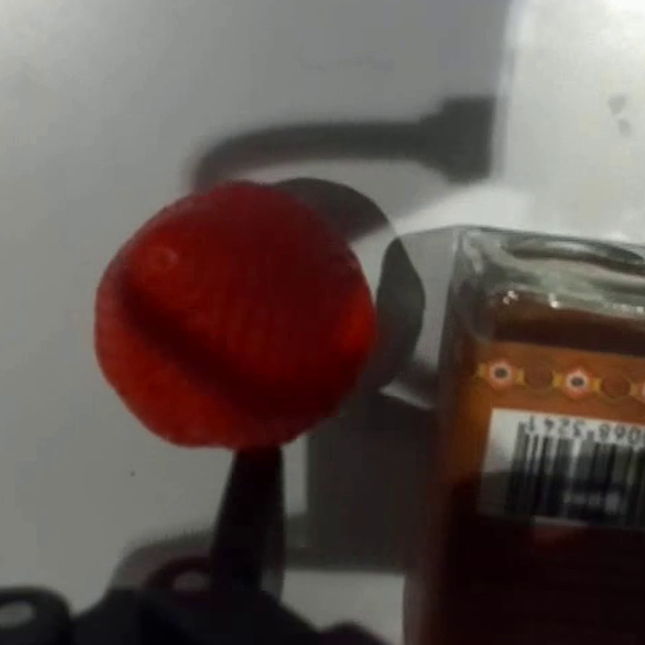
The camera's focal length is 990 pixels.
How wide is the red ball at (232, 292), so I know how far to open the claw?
Approximately 0.042 m

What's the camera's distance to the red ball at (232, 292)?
Approximately 0.143 m

